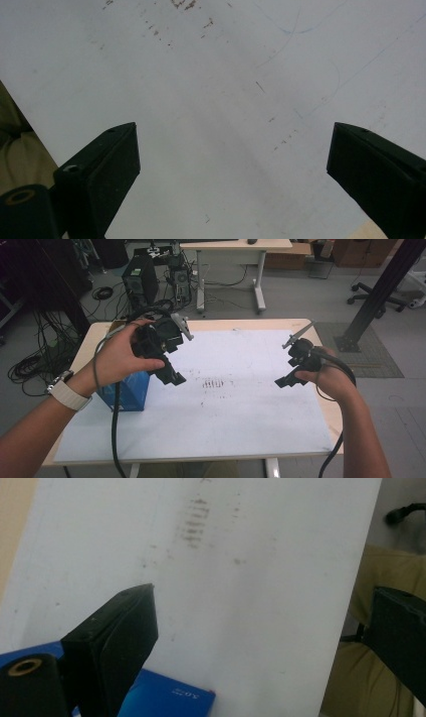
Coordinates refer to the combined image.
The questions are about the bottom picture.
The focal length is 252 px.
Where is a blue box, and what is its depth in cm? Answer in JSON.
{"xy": [164, 700], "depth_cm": 29.9}
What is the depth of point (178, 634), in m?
0.359
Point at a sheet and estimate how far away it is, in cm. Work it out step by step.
Pixel: (268, 544)
Edge pixels: (33, 505), (351, 592)
Size in pixels = sqrt((351 - 33)^2 + (592 - 505)^2) = 330 px
Real size ≈ 50.1 cm
Depth = focal length * real size / size in pixels = 252 * 50.1 / 330 = 38.3 cm
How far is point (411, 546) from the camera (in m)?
0.943
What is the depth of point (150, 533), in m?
0.372
